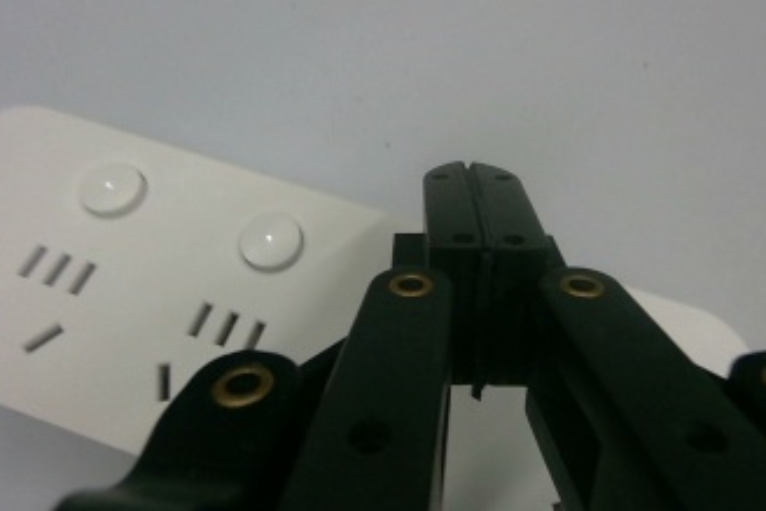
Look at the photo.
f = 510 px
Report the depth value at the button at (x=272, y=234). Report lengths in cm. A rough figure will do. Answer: 12 cm
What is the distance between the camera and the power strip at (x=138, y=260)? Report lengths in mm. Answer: 117 mm
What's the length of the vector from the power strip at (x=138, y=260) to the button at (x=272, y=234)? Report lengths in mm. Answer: 31 mm
